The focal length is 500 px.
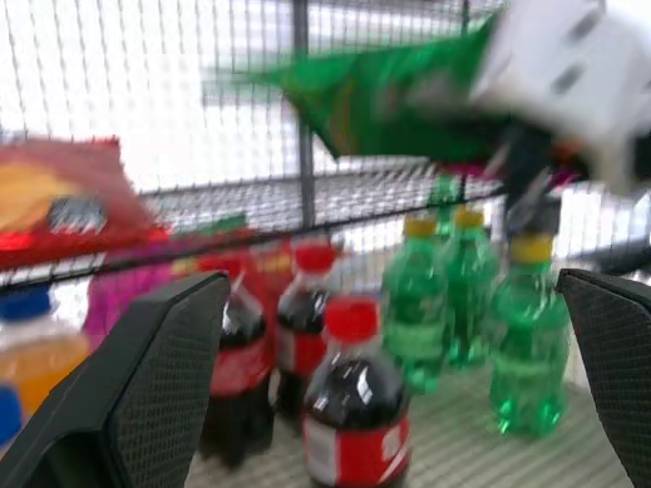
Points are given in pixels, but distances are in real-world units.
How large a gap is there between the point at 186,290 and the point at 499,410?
0.379 meters

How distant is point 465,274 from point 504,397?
0.117 meters

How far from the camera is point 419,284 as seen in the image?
1.445 feet

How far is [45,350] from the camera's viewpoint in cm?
30.7

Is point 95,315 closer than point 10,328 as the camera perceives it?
No

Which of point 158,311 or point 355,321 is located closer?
point 158,311

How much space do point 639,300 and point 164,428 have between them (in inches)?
2.98

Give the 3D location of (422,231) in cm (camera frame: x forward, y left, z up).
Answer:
(43.8, -8.6, 1.1)

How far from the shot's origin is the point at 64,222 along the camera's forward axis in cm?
18.7

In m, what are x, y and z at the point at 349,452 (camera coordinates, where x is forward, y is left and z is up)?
(0.276, -0.014, -0.117)

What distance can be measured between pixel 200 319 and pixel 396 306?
37.3 cm

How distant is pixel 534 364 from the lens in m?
0.378

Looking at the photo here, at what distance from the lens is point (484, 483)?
13.77 inches

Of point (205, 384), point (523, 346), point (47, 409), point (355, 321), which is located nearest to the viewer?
point (47, 409)

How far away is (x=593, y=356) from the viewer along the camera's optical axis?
90 millimetres

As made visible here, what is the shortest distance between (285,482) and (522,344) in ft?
0.670

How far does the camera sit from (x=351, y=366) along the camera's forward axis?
0.280 m

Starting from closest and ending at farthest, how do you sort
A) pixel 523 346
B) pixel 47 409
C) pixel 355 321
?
pixel 47 409, pixel 355 321, pixel 523 346

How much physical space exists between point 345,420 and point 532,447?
0.653 ft

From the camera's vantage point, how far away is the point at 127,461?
0.063m

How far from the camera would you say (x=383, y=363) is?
0.288 m

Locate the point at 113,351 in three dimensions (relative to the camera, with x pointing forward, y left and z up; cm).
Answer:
(7.0, 2.9, -1.5)

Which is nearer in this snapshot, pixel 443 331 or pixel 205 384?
pixel 205 384
